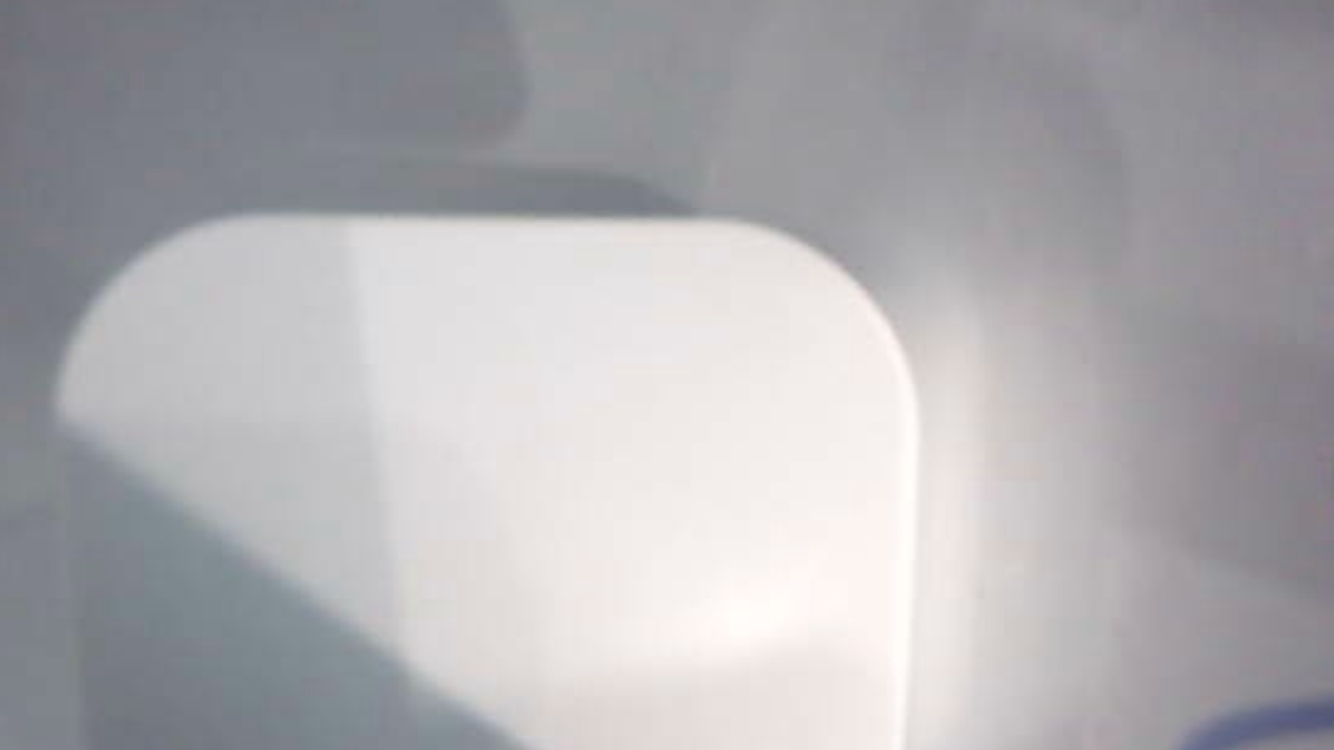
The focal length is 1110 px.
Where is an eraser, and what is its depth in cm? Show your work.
Pixel: (494, 641)
Opposite edges: (84, 670), (907, 670)
Size in the image = 907 − 84 = 823 px
Real size ≈ 6.4 cm
Distance = focal length × real size / size in the image = 1110 × 6.4 / 823 = 8.6 cm
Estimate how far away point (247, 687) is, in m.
0.09
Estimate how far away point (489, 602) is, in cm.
8.6
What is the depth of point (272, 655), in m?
0.09
